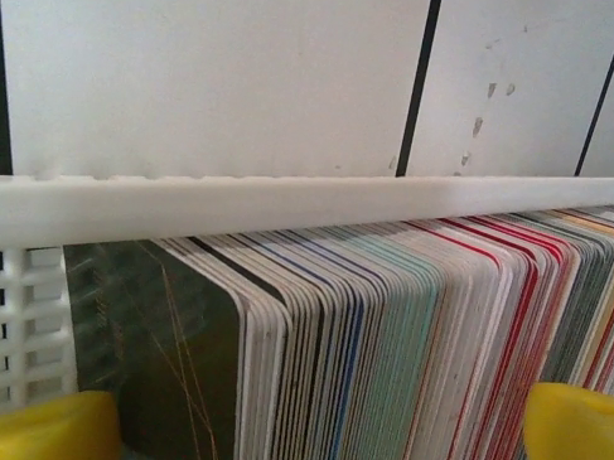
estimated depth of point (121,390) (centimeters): 8.8
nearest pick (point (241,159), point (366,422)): point (366,422)
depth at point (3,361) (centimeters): 9.8
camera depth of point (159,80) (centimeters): 9.7
